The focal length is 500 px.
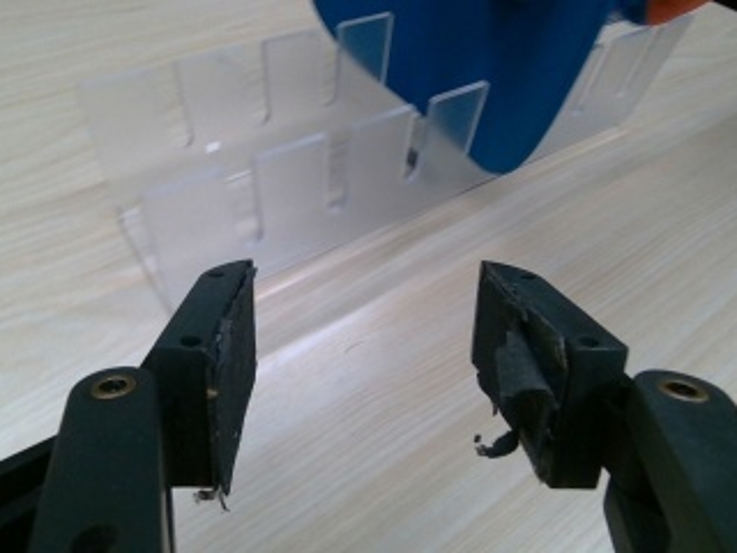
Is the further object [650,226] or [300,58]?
[650,226]

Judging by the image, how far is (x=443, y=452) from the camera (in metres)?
0.179

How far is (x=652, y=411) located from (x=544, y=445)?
19mm

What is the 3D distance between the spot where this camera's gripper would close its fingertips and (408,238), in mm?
132

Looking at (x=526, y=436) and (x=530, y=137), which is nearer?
(x=526, y=436)

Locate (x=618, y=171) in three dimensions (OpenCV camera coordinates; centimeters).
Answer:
(14.2, -6.0, 29.9)

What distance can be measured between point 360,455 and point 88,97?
0.535ft

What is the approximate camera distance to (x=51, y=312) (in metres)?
0.189

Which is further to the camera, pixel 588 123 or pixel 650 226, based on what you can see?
pixel 588 123

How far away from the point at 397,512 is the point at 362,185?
0.122 metres

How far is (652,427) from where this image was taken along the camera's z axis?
66 millimetres

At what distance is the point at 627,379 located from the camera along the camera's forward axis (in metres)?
0.076

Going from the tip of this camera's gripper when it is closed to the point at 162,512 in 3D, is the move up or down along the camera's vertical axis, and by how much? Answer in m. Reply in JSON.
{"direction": "down", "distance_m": 0.016}

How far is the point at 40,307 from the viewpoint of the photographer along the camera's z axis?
0.621 feet

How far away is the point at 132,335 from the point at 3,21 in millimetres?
274

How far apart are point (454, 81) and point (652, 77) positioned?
5.89 inches

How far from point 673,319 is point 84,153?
0.967 feet

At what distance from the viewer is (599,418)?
0.078 meters

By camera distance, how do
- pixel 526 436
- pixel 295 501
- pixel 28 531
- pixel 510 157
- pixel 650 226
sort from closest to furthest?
pixel 28 531 → pixel 526 436 → pixel 295 501 → pixel 510 157 → pixel 650 226

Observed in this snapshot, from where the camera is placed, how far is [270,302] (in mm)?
208

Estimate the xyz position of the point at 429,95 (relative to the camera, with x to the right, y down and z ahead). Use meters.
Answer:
(0.029, -0.087, 0.244)

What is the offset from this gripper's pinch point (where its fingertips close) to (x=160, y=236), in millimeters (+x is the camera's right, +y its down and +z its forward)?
(-67, -21, 43)

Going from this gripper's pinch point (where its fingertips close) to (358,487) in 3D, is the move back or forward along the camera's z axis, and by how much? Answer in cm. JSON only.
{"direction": "forward", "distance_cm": 5.3}

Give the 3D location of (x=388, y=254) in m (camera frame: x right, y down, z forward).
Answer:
(0.008, -0.010, 0.234)

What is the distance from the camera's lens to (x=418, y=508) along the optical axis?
16.6 cm

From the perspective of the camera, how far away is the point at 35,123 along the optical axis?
0.256 metres

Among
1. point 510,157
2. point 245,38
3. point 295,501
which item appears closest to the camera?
point 295,501
